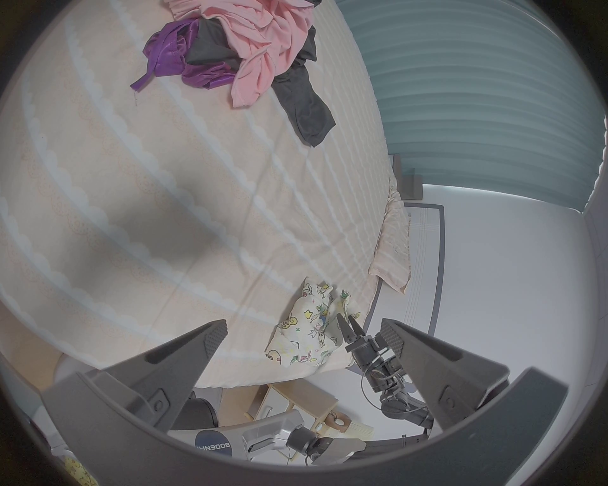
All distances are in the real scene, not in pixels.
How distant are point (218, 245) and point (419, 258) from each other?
52.35 inches

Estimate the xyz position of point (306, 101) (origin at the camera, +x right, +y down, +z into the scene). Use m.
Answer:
(0.007, -0.289, 0.270)

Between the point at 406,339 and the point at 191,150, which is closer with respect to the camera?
the point at 406,339

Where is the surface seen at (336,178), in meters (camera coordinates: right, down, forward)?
(0.091, -0.177, 0.428)

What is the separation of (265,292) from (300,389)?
3.542ft

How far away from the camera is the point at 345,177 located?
46.9 cm

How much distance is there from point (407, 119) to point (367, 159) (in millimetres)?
904

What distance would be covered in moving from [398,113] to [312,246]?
4.589 ft

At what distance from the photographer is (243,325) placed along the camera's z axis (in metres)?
0.246

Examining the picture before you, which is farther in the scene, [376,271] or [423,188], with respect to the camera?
[423,188]

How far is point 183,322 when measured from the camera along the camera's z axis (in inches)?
6.59

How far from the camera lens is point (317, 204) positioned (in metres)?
0.368

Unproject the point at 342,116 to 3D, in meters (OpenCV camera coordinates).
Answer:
(0.121, -0.391, 0.423)

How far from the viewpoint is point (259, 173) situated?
23.5 centimetres

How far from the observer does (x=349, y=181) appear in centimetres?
49.9

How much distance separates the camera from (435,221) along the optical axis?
1.157 meters

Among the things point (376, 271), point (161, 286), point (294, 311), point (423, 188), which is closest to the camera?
point (161, 286)

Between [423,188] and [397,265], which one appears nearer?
[397,265]

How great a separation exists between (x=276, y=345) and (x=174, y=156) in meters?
0.354

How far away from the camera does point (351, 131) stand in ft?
1.584

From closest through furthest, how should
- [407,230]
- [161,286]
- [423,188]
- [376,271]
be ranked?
[161,286] < [376,271] < [407,230] < [423,188]

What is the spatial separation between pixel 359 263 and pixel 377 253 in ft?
0.858

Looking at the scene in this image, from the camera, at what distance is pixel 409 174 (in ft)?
4.733
